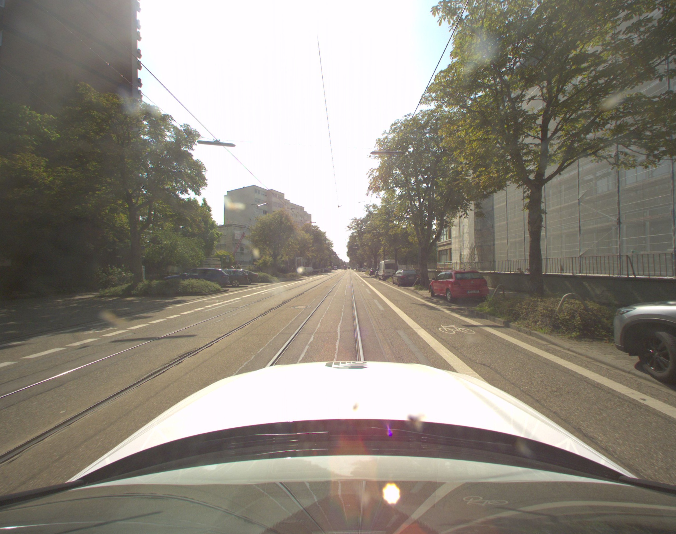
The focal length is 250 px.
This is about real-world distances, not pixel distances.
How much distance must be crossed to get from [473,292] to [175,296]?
1542 cm

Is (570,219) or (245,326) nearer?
(245,326)

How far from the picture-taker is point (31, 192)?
1203 centimetres

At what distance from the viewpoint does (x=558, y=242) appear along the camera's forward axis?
2002 centimetres

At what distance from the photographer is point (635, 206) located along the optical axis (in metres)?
16.0

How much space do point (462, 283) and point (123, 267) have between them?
2344 cm

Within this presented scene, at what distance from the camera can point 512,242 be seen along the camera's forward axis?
84.1 ft

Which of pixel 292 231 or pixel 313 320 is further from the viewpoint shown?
pixel 292 231

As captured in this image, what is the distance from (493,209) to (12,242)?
1475 inches

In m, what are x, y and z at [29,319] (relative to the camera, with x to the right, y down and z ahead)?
(-10.27, 1.73, 8.29)

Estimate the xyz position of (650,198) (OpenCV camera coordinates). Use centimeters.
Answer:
(1689, -362, 1386)

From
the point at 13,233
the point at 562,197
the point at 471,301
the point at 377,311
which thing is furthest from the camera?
the point at 562,197

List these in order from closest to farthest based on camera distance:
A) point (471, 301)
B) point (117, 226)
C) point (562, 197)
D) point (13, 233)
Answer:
point (471, 301), point (13, 233), point (117, 226), point (562, 197)

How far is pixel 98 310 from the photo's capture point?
9833 mm

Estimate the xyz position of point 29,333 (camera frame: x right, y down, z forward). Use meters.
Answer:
(-8.17, 1.74, 6.58)

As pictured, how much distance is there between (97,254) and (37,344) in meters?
13.2

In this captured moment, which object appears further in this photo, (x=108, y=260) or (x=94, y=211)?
(x=108, y=260)

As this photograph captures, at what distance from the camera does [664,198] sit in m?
14.5

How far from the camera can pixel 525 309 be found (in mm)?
6677

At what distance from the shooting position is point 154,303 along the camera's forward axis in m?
11.9

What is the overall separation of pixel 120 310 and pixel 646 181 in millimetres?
26868

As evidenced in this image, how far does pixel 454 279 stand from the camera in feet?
36.2

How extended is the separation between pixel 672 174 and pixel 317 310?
19135mm
